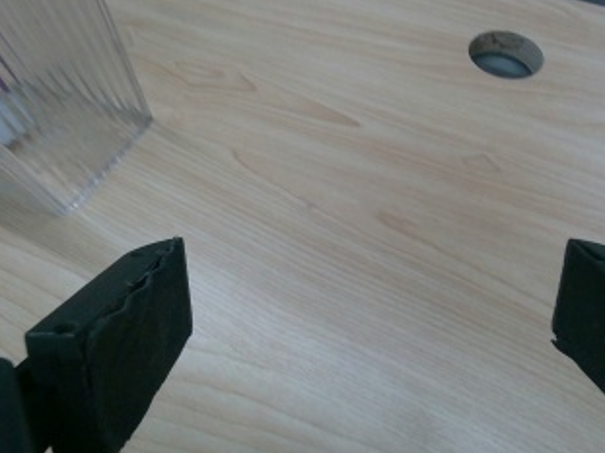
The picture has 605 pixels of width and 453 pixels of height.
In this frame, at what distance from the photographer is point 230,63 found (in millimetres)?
284

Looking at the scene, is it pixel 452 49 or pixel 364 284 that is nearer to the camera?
pixel 364 284

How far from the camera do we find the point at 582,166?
8.95 inches

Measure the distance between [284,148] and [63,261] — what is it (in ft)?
0.419

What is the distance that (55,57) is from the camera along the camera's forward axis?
0.622 feet

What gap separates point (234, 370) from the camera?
184mm

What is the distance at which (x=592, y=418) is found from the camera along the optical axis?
16.4 centimetres

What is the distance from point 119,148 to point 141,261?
0.182 meters

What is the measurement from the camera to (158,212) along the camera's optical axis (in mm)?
227

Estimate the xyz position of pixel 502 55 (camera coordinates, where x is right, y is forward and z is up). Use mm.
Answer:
(138, 281, 118)

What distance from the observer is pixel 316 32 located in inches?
11.66

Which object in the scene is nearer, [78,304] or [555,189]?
[78,304]

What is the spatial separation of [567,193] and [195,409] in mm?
215

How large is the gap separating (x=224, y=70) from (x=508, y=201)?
19.4cm

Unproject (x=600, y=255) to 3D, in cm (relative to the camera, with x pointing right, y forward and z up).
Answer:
(5.7, 7.6, -0.6)

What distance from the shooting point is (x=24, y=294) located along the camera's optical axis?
0.209m

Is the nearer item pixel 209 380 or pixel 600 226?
pixel 209 380

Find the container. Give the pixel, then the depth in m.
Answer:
(24, 104), 0.186 m
